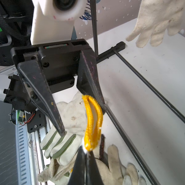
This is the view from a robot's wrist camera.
If I'm looking through this camera, how far away is the yellow cuff @ x=93, y=122?
About 98 millimetres.
Of pixel x=33, y=81 and pixel x=63, y=59, which sits deeper in the scene?
Pixel x=63, y=59.
Of pixel x=68, y=40 and pixel x=123, y=144, which is a longer way from the camera?
Pixel x=123, y=144.
Checking: how far is pixel x=55, y=80 from my camera right now?
About 154 millimetres.
Quick one: pixel x=72, y=51 nearer the lens than pixel x=163, y=89?
Yes.
Distance of the yellow cuff @ x=93, y=122 relative to pixel x=123, y=144?
About 287 millimetres.
